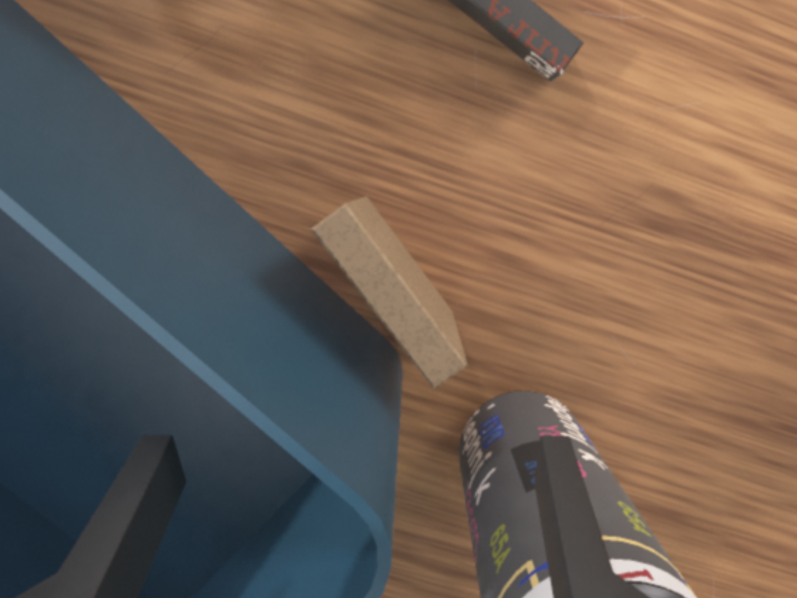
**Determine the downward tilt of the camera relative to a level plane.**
79 deg

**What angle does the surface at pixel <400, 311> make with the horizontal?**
0 deg

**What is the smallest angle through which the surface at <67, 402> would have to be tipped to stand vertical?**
90 deg

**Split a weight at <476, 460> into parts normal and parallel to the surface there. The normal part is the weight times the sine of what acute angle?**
0 deg

